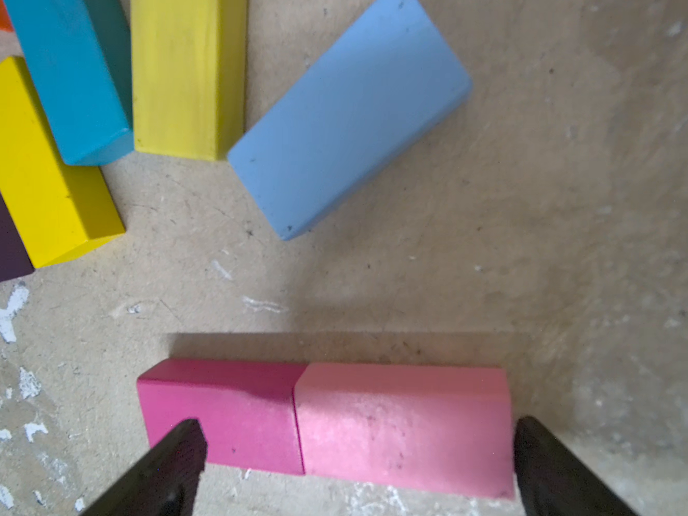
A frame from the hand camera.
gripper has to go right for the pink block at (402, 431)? Yep
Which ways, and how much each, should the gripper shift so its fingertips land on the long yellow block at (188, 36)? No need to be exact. 2 inches to the left, 4 inches up, 2 inches forward
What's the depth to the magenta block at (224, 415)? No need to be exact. 4 inches
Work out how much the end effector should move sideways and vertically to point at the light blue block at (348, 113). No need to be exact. 0 inches to the left, 3 inches up
